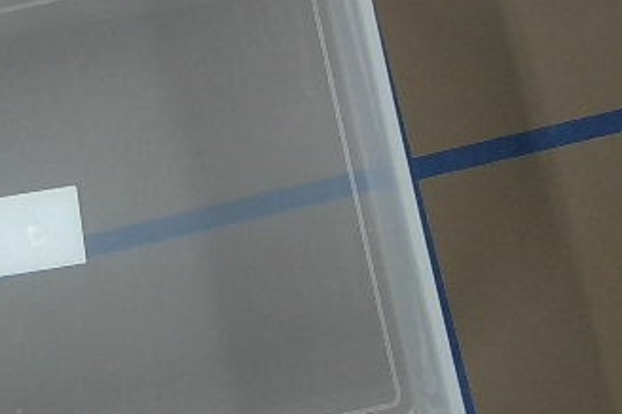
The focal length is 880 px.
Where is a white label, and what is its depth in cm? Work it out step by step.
Pixel: (31, 228)
Edge pixels: (26, 194), (38, 271)
Apparent size = sqrt((38 - 26)**2 + (271 - 194)**2) = 78 px
Actual size ~ 3.5 cm
Depth = focal length * actual size / apparent size = 880 * 3.5 / 78 = 39.5 cm
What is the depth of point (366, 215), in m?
0.391
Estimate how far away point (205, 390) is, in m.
0.386
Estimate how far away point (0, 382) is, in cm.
38.9
